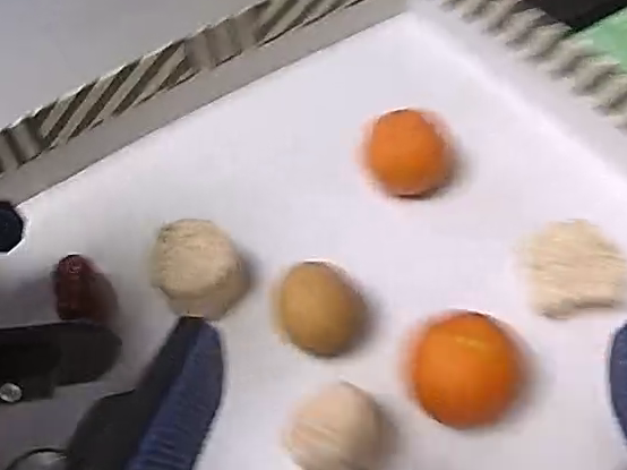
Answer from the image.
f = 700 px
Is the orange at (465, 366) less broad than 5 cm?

yes

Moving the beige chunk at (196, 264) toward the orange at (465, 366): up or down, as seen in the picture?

down

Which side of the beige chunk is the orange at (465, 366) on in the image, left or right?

right

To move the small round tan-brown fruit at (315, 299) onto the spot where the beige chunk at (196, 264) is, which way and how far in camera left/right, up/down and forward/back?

left 4 cm / up 1 cm / forward 2 cm

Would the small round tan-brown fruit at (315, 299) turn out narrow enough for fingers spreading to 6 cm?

yes

